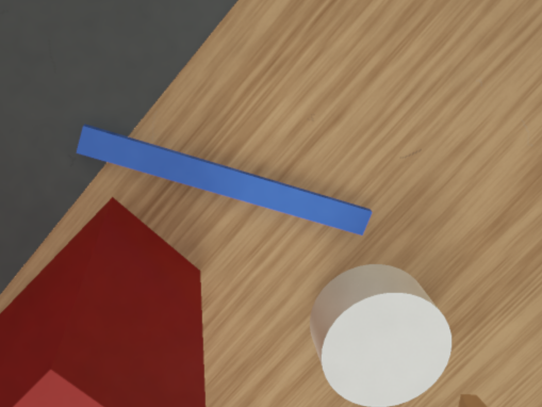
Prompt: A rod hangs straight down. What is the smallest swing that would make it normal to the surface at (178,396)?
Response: 90 degrees.

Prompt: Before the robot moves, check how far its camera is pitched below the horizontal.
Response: 69 degrees.

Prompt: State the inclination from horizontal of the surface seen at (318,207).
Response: 0 degrees.

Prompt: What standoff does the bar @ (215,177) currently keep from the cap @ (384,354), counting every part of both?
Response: 1.5 cm.

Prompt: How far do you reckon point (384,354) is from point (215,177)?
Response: 9.3 cm.

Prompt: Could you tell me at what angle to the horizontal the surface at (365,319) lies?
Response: 0 degrees.

